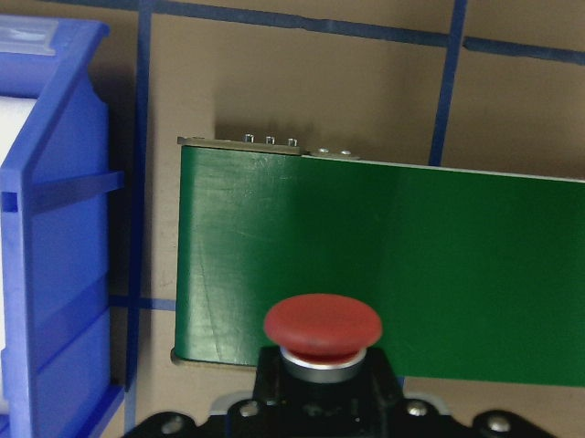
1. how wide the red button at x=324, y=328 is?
Approximately 1.6 inches.
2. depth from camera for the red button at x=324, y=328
About 5.7 inches from the camera.
